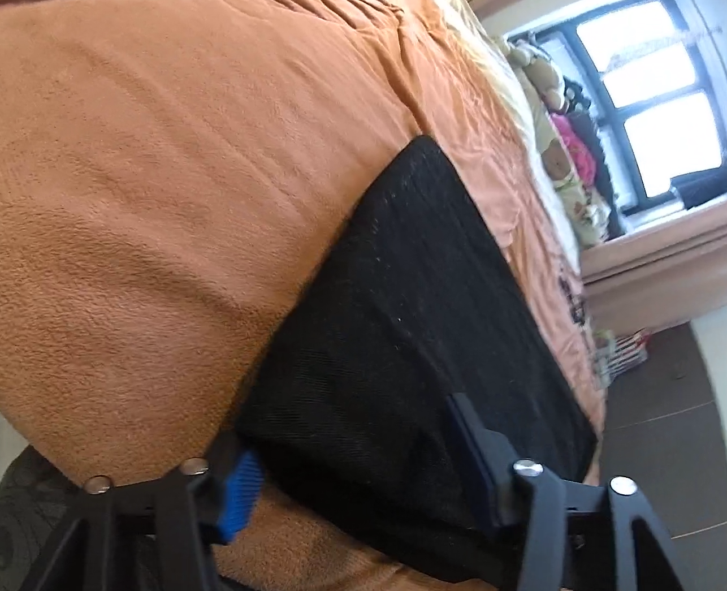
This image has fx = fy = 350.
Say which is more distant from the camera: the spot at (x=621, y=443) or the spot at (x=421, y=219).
The spot at (x=621, y=443).

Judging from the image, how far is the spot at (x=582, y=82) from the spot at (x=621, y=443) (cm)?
226 cm.

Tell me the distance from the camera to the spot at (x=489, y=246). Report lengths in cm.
31 cm.

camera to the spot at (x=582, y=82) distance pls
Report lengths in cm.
167 cm.

